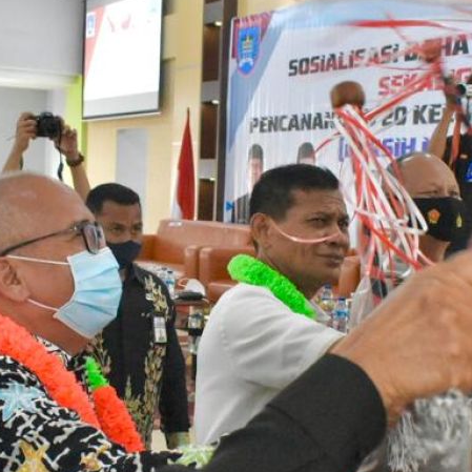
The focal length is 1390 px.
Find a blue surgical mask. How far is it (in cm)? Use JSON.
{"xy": [87, 292], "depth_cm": 200.0}
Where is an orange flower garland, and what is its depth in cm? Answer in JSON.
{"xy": [55, 375], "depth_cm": 177.1}
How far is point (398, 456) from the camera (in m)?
2.075
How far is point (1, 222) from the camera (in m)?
1.937
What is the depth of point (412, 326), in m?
1.198
